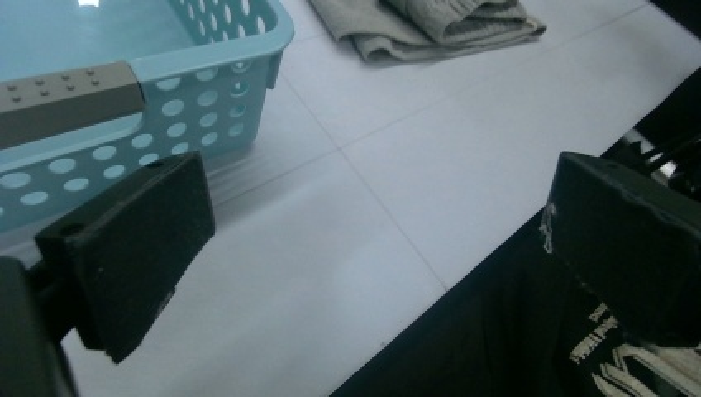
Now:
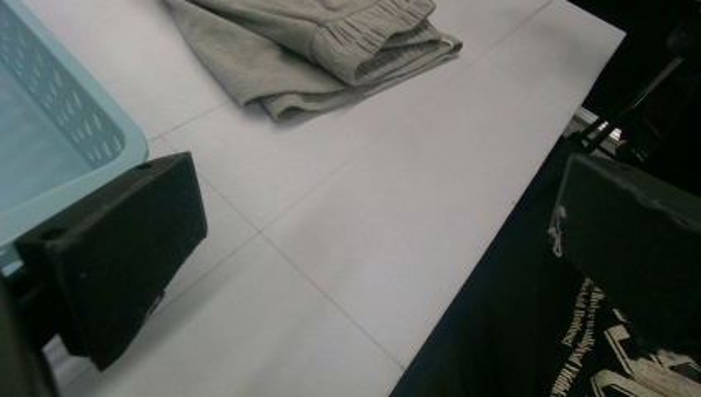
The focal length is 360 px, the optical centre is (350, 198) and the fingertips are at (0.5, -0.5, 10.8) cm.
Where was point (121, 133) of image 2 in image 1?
[274, 14]
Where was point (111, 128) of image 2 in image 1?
[263, 9]
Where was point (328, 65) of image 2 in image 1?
[421, 18]
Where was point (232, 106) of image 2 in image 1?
[327, 39]
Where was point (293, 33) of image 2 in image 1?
out of view
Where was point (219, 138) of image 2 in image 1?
[313, 62]
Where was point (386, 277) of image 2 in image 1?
[442, 212]
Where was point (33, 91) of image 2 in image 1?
out of view
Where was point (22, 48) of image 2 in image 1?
out of view
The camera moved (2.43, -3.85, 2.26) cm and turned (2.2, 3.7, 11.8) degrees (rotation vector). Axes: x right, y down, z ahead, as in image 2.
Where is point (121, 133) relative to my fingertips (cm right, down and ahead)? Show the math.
In image 1: (274, 14)
Lens distortion: small
Without the rotation = (274, 14) rotated by (-2.2, -3.7, -11.8) degrees = (216, 49)
Shift in x = 216 − 121 = 95 px
Pixels from centre = 216 − 350 = -134 px
Depth = (focal length × move right − pixels from centre × move ahead) / shift = (360 × 2.43 − (-134) × 2.26) / 95 = (874.8 − (-302.84)) / 95 = 1177.64 / 95 = 12.4 cm
Right of the camera = (x − centre x) × depth / focal length = (121 − 350) × 12.4 / 360 = -7.9 cm
Down from the camera = (y − centre y) × depth / focal length = (133 − 198) × 12.4 / 360 = -2.2 cm
Offset = (right, down, depth) − fingertips = (-7.9, -2.2, 12.4) − (0.5, -0.5, 10.8) = (-8.4, -1.7, 1.6) cm
Would the fingertips close on that exact spot? no
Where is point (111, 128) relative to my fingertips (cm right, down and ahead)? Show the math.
In image 1: (263, 9)
Lens distortion: small
Without the rotation = (263, 9) rotated by (-2.2, -3.7, -11.8) degrees = (204, 46)
Shift in x = 204 − 111 = 93 px
Pixels from centre = 204 − 350 = -146 px
Depth = (focal length × move right − pixels from centre × move ahead) / shift = (360 × 2.43 − (-146) × 2.26) / 93 = (874.8 − (-329.96)) / 93 = 1204.76 / 93 = 13.0 cm
Right of the camera ≈ -8.8 cm
Down from the camera ≈ -2.6 cm
Offset = (right, down, depth) − fingertips = (-8.8, -2.6, 13.0) − (0.5, -0.5, 10.8) = (-9.3, -2.1, 2.2) cm
Would the fingertips close on that exact spot? no
